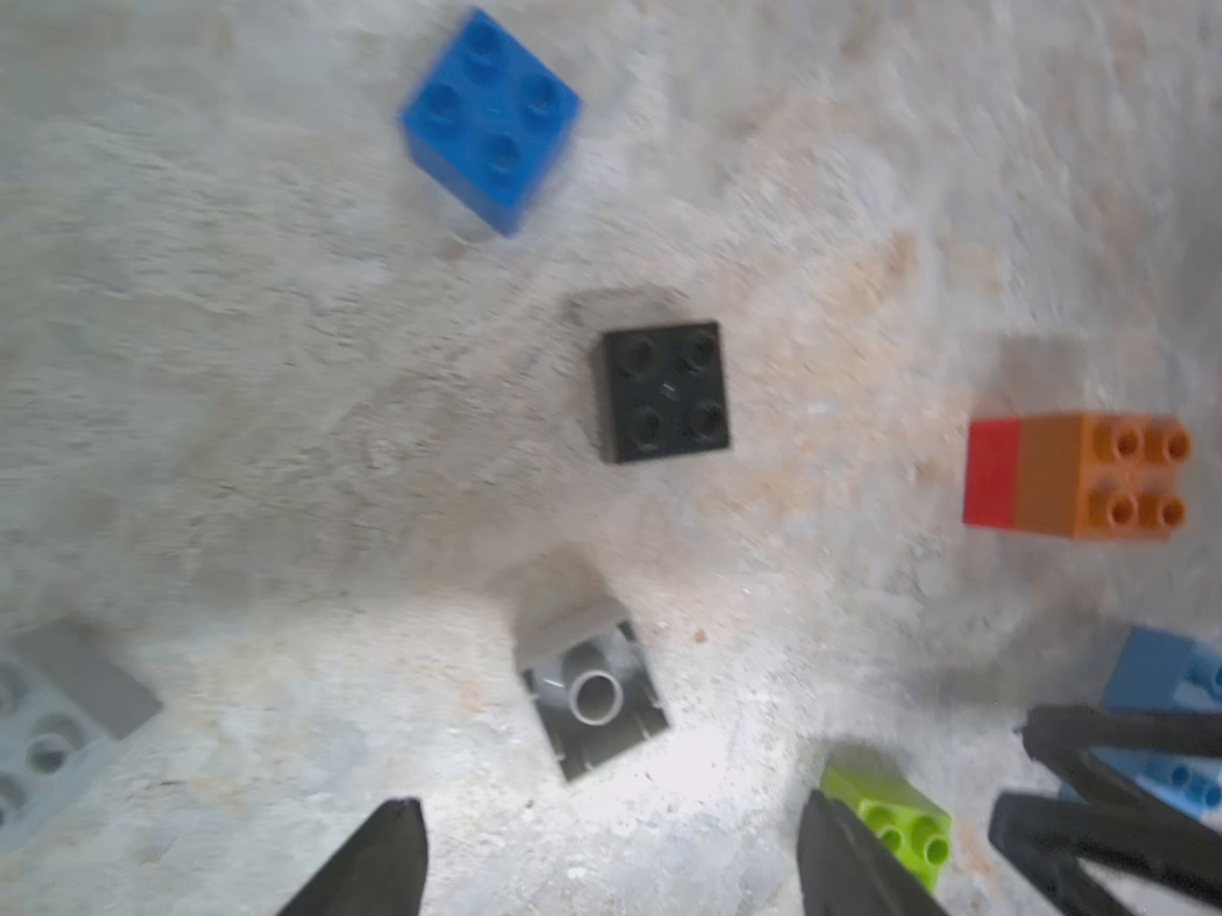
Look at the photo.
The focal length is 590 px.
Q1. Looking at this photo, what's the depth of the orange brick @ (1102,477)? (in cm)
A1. 14.9 cm.

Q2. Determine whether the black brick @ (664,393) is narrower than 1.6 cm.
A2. No.

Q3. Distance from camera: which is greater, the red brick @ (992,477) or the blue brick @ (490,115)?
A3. The red brick.

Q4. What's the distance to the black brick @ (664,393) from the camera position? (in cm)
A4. 14.5 cm.

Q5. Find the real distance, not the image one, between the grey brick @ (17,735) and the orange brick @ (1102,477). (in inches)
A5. 10.0 in.

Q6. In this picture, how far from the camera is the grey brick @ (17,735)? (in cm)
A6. 12.1 cm.

